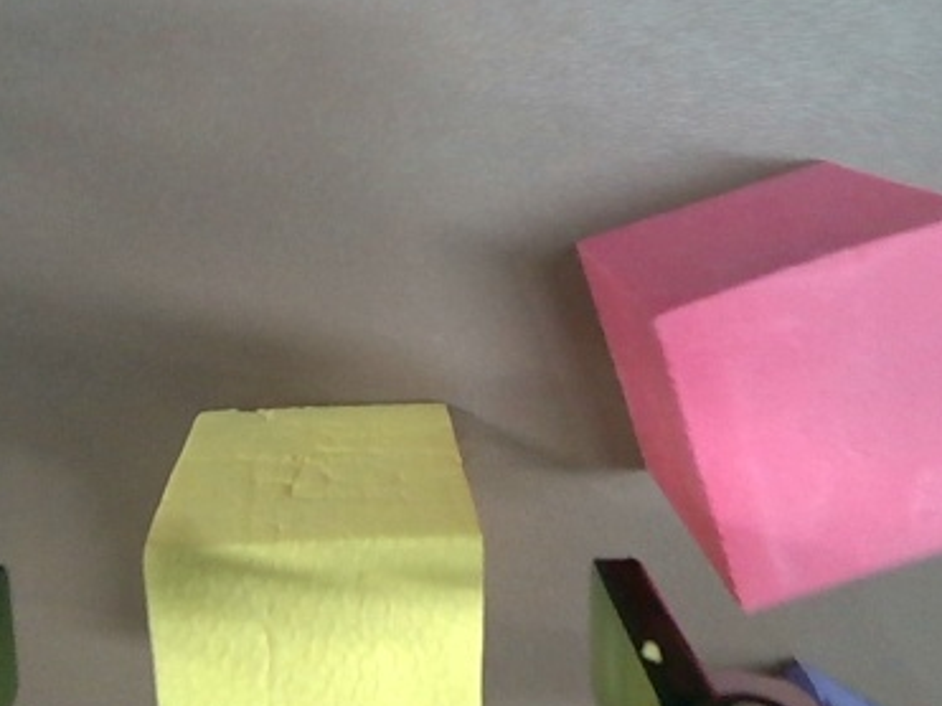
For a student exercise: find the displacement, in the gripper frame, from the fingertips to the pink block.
It needs 88 millimetres right, 40 millimetres up and 10 millimetres forward.
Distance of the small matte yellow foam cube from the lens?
The small matte yellow foam cube sits about 174 millimetres away.
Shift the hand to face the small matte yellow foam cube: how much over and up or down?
Translate 2 millimetres right and 2 millimetres up.
